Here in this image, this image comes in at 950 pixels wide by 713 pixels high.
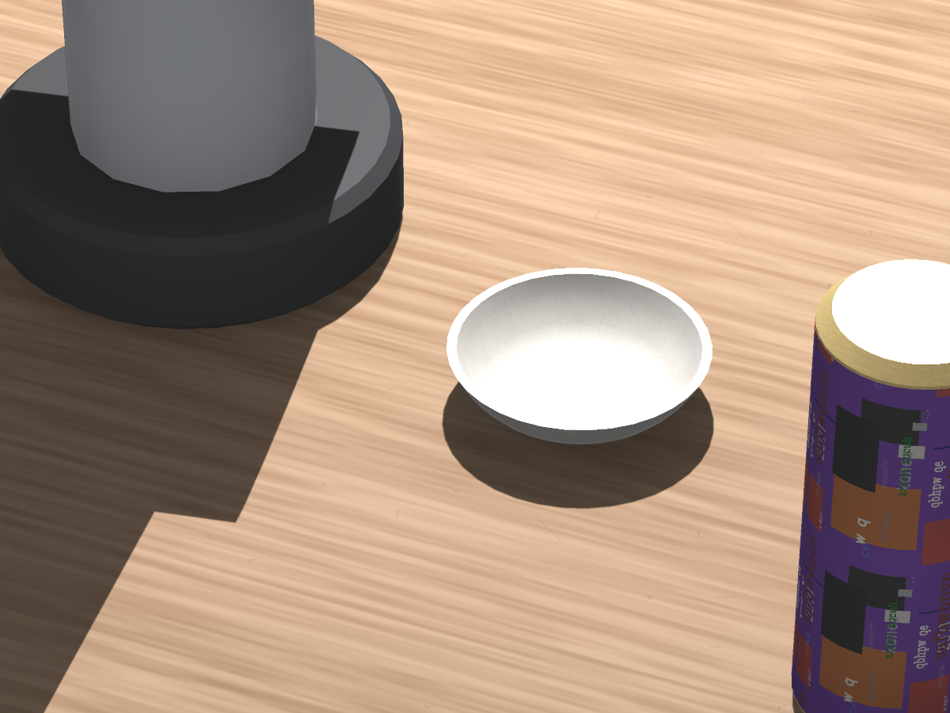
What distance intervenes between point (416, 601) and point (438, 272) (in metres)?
0.158

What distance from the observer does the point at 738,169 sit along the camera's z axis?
1333 millimetres

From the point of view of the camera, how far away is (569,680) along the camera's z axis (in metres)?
1.137

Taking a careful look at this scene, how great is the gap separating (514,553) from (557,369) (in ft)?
0.271

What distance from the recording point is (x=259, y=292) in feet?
4.121

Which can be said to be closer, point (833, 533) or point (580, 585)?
point (833, 533)

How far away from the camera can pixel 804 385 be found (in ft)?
4.077

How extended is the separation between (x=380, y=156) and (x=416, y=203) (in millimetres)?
43

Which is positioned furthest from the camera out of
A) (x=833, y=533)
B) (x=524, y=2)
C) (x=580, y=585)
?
(x=524, y=2)

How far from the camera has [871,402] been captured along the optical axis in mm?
1039

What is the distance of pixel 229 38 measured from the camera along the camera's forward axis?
1.231 m

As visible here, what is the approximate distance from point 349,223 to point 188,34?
0.268ft

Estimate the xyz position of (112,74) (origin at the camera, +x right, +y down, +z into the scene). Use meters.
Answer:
(-0.111, -0.086, 1.243)

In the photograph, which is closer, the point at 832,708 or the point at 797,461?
the point at 832,708

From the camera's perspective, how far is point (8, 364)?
125.0cm

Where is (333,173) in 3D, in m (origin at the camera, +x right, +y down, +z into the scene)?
(-0.044, -0.057, 1.270)

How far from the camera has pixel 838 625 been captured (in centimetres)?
108.9

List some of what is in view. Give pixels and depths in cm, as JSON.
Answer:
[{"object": "bowl", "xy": [579, 354], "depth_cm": 124.8}]
